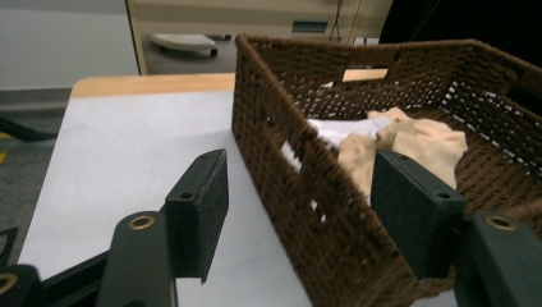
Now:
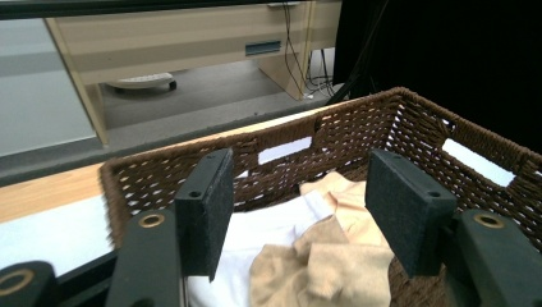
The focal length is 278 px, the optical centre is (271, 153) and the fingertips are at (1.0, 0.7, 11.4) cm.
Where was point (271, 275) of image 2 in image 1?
[356, 155]
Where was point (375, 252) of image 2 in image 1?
[447, 150]
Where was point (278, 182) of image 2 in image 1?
[351, 103]
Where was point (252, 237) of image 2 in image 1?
[333, 132]
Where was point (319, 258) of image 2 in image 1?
[403, 141]
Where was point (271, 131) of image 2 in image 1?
[362, 48]
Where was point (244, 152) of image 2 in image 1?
[337, 62]
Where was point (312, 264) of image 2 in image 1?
[397, 144]
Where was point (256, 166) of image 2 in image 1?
[340, 81]
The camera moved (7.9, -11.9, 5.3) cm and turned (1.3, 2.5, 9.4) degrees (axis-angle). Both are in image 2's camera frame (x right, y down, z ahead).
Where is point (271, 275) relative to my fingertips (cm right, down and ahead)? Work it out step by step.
In image 1: (356, 155)
Lens distortion: small
With the camera's turn undone = (356, 155) rotated by (-1.3, -2.5, -9.4) degrees = (343, 148)
Disparity in y = 148 - 275 = -127 px
Pixels from centre = 148 - 153 = -5 px
Depth = (focal length * move down - pixels from centre * move ahead) / disparity = (278 * (-11.9) - (-5) * 5.3) / (-127) = (-3308.2 - (-26.5)) / (-127) = -3281.7 / (-127) = 25.8 cm
Right of the camera = (x - centre x) * depth / focal length = (271 - 271) * 25.8 / 278 = 0.0 cm
Down from the camera = (y - centre y) * depth / focal length = (275 - 153) * 25.8 / 278 = 11.3 cm
Offset = (right, down, depth) - fingertips = (0.0, 11.3, 25.8) - (1.0, 0.7, 11.4) = (-1.0, 10.6, 14.4) cm
Between the fingers? no
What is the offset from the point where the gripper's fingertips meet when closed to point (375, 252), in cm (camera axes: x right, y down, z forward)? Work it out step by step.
In image 1: (447, 150)
Lens distortion: small
With the camera's turn undone = (447, 150) rotated by (-1.3, -2.5, -9.4) degrees = (428, 129)
Disparity in y = 129 - 252 = -123 px
Pixels from centre = 129 - 153 = -24 px
Depth = (focal length * move down - pixels from centre * move ahead) / disparity = (278 * (-11.9) - (-24) * 5.3) / (-123) = (-3308.2 - (-127.2)) / (-123) = -3181 / (-123) = 25.9 cm
Right of the camera = (x - centre x) * depth / focal length = (375 - 271) * 25.9 / 278 = 9.7 cm
Down from the camera = (y - centre y) * depth / focal length = (252 - 153) * 25.9 / 278 = 9.2 cm
Offset = (right, down, depth) - fingertips = (9.7, 9.2, 25.9) - (1.0, 0.7, 11.4) = (8.7, 8.5, 14.5) cm
Between the fingers? no
